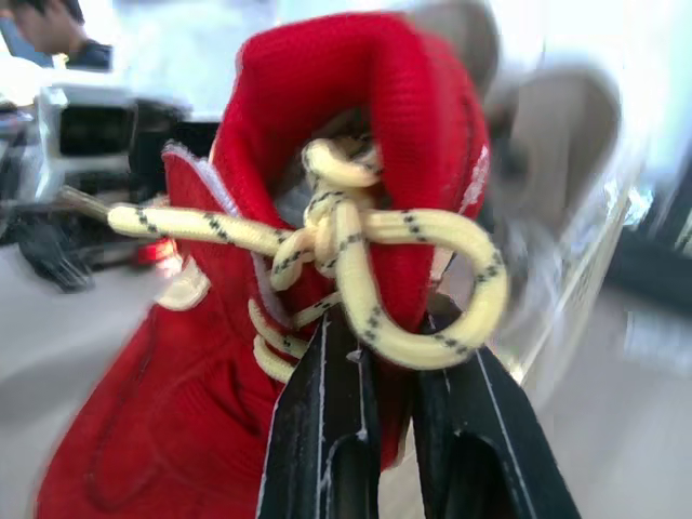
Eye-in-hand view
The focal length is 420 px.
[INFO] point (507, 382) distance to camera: 6.3 cm
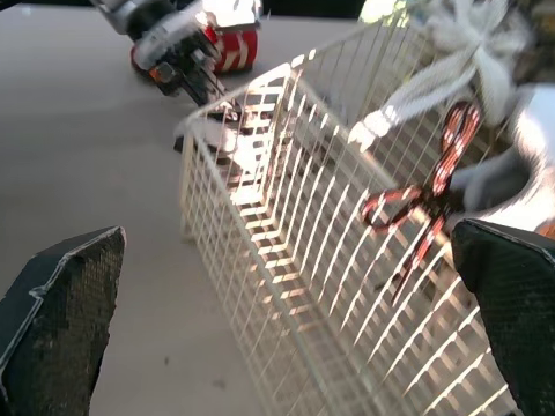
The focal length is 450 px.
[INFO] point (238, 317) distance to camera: 29.5 cm
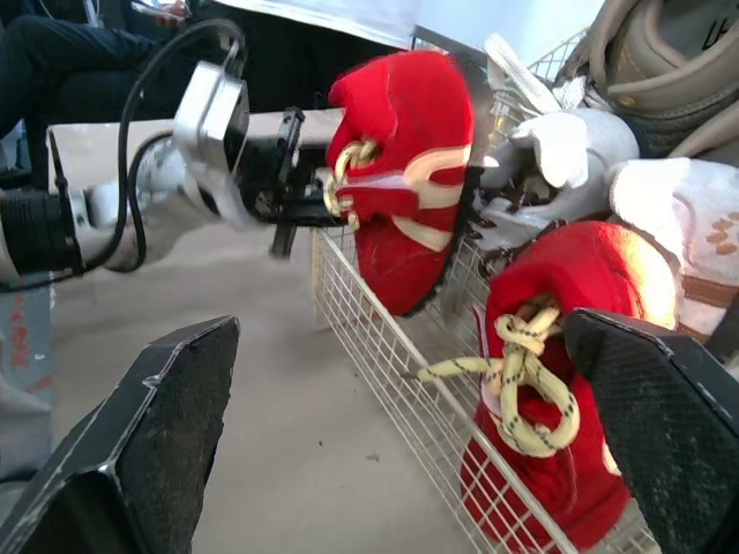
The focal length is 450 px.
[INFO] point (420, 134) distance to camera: 21.7 cm
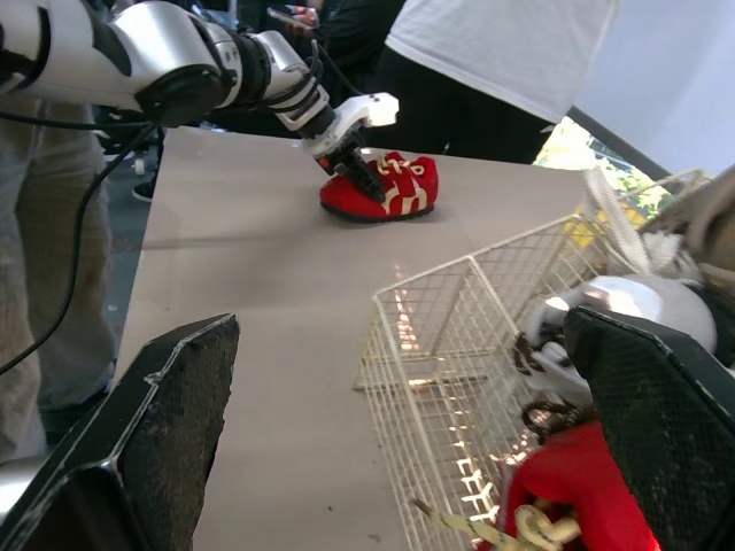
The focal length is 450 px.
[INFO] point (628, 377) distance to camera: 8.0 cm
